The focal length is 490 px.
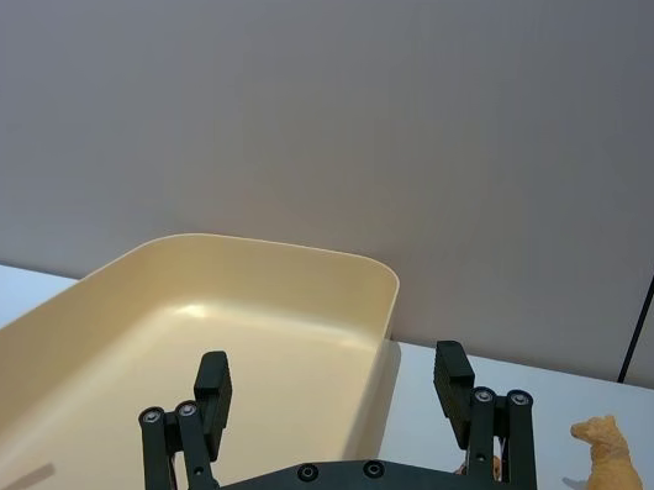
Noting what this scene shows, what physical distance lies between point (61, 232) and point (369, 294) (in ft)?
1.168

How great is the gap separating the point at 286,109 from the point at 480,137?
6.11 inches

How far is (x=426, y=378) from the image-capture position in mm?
409

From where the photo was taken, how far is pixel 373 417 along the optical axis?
36.8 cm

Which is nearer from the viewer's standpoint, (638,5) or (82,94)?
(638,5)

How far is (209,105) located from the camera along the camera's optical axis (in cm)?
42.1

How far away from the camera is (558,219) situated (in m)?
0.371

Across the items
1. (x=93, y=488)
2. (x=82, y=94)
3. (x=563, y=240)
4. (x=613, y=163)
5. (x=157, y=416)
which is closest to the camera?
(x=157, y=416)

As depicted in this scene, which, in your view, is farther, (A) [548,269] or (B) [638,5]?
(A) [548,269]

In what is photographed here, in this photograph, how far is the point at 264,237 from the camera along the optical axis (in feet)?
1.512

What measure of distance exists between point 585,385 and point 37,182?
57.1 cm

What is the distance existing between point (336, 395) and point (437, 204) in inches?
6.86

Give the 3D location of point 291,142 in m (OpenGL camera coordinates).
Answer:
(-0.030, 0.086, -0.412)

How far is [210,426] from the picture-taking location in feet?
0.483

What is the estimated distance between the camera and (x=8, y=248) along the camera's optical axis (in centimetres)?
57.2

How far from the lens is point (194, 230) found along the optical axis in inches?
18.98

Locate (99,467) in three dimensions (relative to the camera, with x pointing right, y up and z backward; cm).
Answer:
(-15.2, -14.8, -31.5)

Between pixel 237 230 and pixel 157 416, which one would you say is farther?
pixel 237 230

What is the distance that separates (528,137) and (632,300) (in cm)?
15.4

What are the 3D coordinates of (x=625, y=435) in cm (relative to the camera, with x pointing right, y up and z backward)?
(22.2, -14.2, -35.7)

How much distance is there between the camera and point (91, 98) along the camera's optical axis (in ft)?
1.488

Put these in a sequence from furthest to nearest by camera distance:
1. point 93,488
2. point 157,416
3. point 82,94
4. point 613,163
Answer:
point 82,94
point 613,163
point 93,488
point 157,416

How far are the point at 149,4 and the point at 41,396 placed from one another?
320 mm
